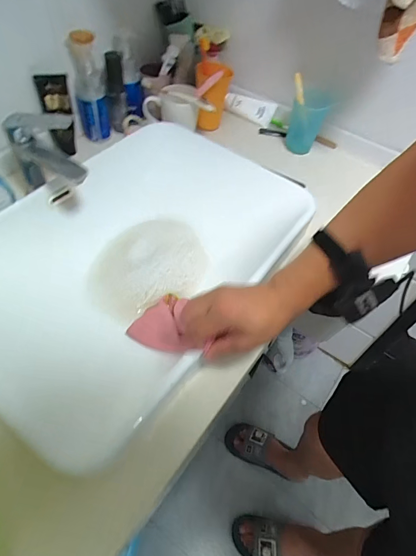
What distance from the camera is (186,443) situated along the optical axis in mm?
465

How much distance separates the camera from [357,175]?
83.8 centimetres

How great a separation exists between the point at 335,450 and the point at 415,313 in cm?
51.6

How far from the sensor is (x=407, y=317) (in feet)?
3.353

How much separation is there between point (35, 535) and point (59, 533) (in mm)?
24

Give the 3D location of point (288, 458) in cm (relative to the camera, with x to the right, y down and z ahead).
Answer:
(24.9, 55.8, 110.2)

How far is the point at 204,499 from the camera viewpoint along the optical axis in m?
1.069

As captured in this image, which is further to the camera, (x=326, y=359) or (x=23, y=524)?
(x=326, y=359)

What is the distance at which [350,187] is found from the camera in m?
0.853

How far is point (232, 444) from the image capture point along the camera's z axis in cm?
117.9

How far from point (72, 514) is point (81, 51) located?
2.401ft

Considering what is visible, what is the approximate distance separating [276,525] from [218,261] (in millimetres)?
803

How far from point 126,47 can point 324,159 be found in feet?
1.606

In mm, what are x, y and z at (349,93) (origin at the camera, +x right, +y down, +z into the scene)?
(296, -386, 746)

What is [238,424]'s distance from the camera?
1.199 meters

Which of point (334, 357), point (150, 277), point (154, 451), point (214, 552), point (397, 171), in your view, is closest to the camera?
point (397, 171)

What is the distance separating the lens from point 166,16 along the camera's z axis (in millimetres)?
763

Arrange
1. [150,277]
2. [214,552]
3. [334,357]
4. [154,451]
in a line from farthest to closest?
1. [334,357]
2. [214,552]
3. [150,277]
4. [154,451]

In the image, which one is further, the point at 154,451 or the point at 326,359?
the point at 326,359

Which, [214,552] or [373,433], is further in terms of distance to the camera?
[214,552]

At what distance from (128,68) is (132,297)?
486 millimetres

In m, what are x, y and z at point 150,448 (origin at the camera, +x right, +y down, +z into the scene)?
(-0.073, 0.217, 0.456)

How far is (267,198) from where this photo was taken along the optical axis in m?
0.707
